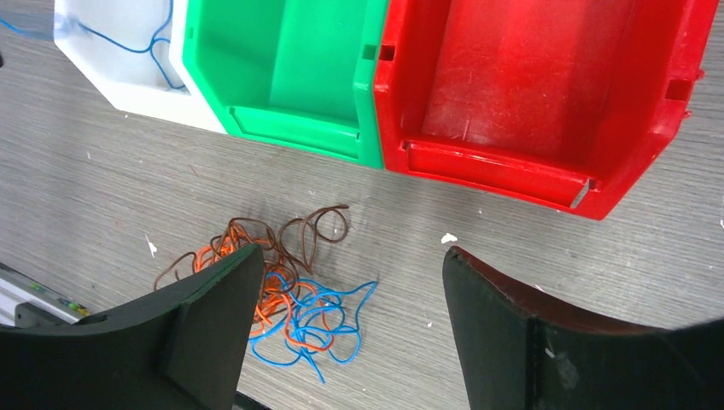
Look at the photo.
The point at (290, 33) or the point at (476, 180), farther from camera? point at (290, 33)
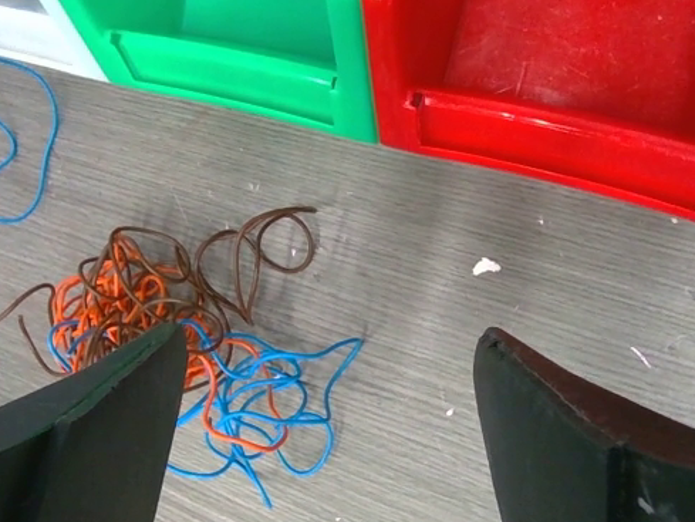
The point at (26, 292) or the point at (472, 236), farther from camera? point at (26, 292)
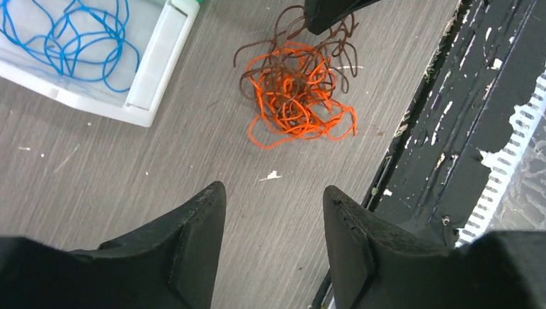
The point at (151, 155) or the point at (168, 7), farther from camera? point at (151, 155)
